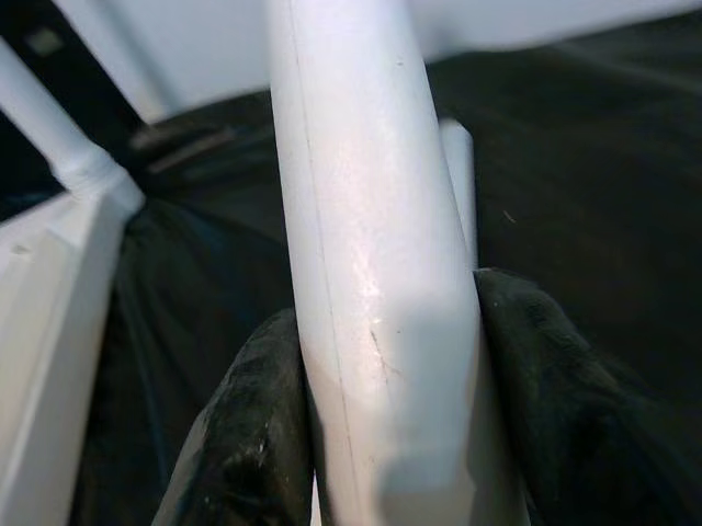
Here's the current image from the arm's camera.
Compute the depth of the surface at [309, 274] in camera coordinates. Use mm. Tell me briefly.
The distance from the camera to the surface at [309, 274] is 80 mm.
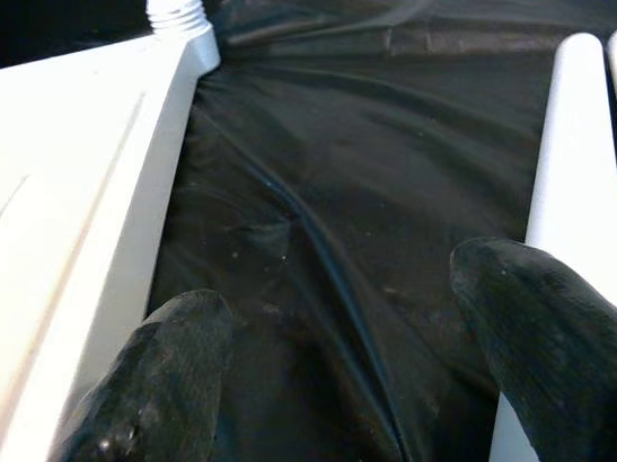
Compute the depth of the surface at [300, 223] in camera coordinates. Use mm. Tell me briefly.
The distance from the camera to the surface at [300, 223] is 203 mm.
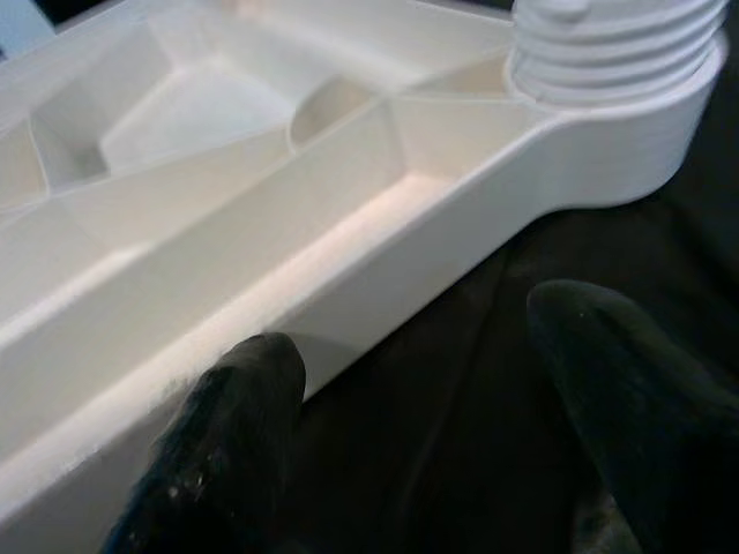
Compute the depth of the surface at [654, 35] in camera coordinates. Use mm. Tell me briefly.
The distance from the camera to the surface at [654, 35] is 104 mm.
